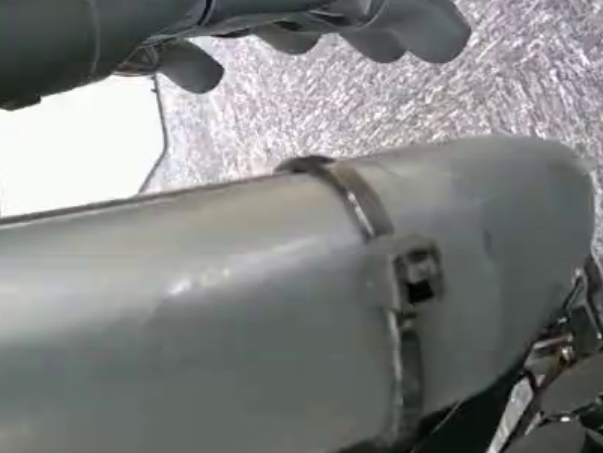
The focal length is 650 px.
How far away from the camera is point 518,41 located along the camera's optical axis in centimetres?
80.1

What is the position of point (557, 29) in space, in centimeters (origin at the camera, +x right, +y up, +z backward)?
(30.3, 23.4, -75.3)

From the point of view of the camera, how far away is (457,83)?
2.935 ft

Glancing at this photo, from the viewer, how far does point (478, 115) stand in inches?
33.86

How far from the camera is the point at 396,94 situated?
3.331 ft

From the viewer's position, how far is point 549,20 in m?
0.762

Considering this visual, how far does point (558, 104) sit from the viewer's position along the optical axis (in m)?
0.750

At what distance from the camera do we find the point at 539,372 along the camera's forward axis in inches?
27.95

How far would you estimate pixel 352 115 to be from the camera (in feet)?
3.678

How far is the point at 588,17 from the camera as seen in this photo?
0.714 metres
